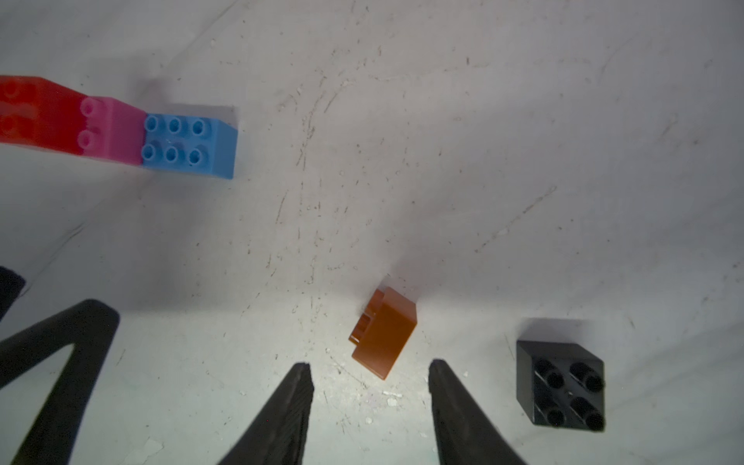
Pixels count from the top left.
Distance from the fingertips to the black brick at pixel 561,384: 9.6 cm.
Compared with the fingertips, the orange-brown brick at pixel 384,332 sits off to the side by 0.7 cm right.
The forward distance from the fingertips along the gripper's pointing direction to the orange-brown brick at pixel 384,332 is 2.9 cm.
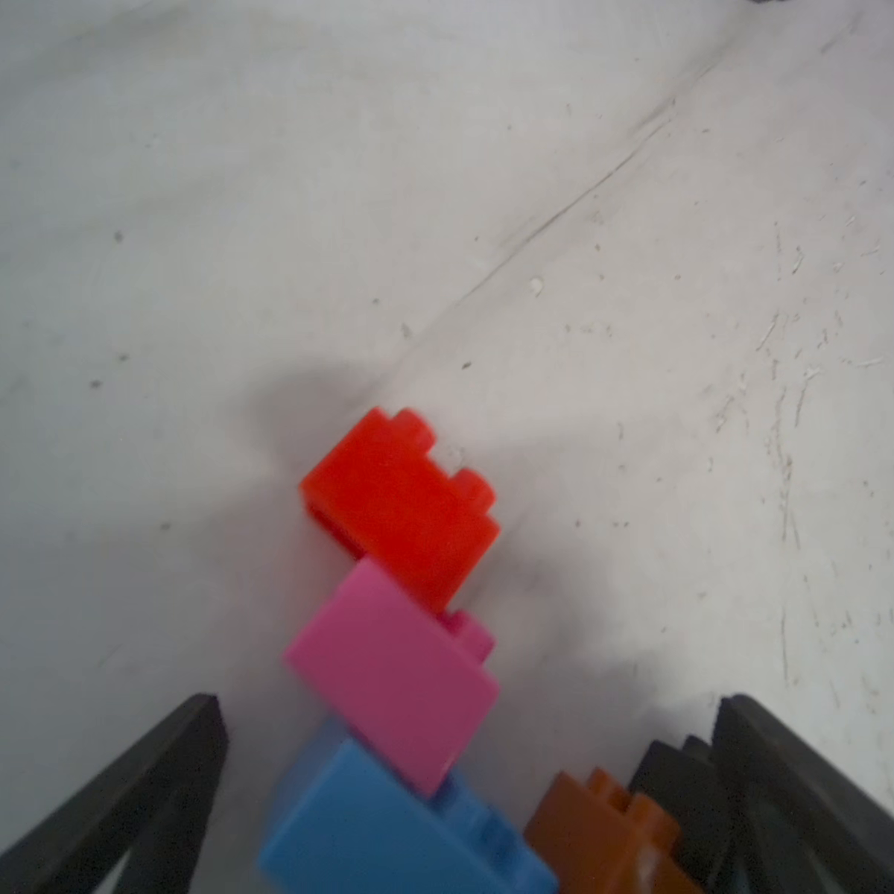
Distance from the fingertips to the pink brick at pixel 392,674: 2.5 cm.
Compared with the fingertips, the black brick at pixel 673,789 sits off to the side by 4.3 cm right.
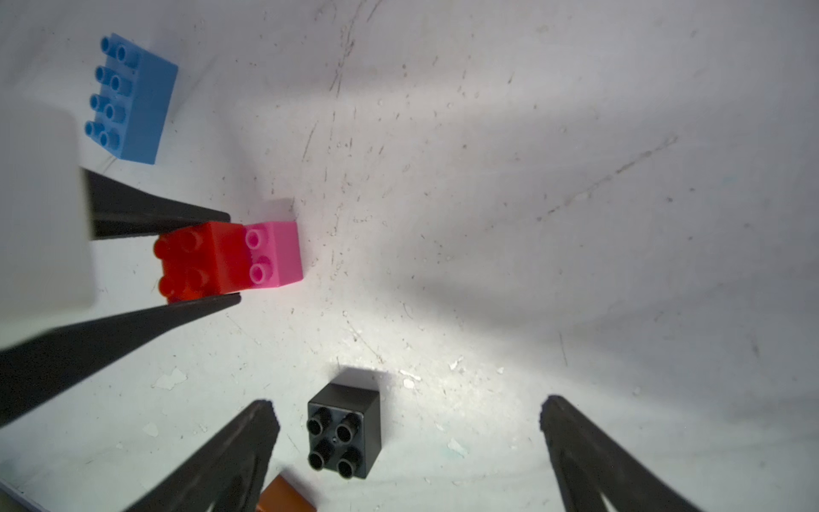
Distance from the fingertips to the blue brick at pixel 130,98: 22.5 cm.
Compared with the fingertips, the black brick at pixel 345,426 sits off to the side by 2.8 cm left.
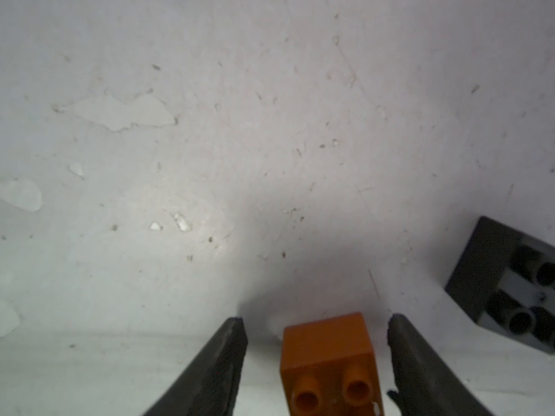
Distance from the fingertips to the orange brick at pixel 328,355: 1.2 cm.
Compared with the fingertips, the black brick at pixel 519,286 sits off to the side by 6.4 cm right.
